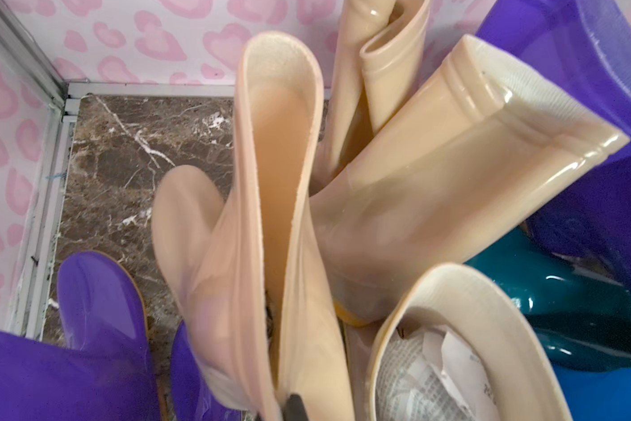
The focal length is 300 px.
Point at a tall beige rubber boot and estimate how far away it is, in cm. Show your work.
Location: (491, 141)
Opposite edges: (398, 111), (494, 241)
Size in pixels = √((494 − 398)² + (241 − 111)²) = 162 px
Real size ≈ 11.5 cm
Distance = focal length × real size / size in pixels = 300 × 11.5 / 162 = 21.3 cm
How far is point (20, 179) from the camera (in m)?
0.449
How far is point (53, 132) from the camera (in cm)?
48.7
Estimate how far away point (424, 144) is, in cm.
23.3
